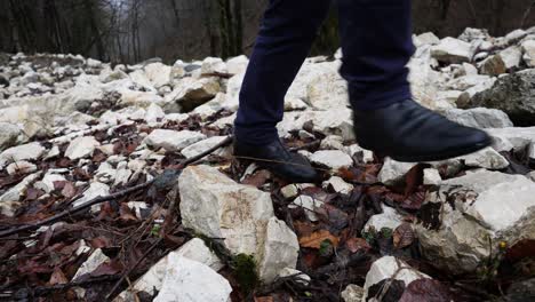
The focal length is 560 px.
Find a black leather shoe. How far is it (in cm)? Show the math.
Pixel: (415, 134)
Edges: (354, 126), (490, 143)
Span in the image = √((490 - 354)² + (143 - 126)²) = 137 px
Actual span ≈ 25.3 cm
Distance = focal length · actual span / span in the image = 560 · 25.3 / 137 = 103.4 cm
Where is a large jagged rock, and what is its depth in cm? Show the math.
Pixel: (237, 219)
Edges: (181, 175), (295, 264)
Span in the image = √((295 - 181)² + (264 - 175)²) = 145 px
Actual span ≈ 31.5 cm
Distance = focal length · actual span / span in the image = 560 · 31.5 / 145 = 121.7 cm
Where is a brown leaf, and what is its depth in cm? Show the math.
Pixel: (318, 239)
Edges: (300, 241), (337, 238)
Span in the image = √((337 - 300)² + (241 - 238)²) = 37 px
Actual span ≈ 8.4 cm
Distance = focal length · actual span / span in the image = 560 · 8.4 / 37 = 127.1 cm
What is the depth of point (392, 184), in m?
1.41
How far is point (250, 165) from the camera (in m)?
1.60
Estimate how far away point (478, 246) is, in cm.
105.8
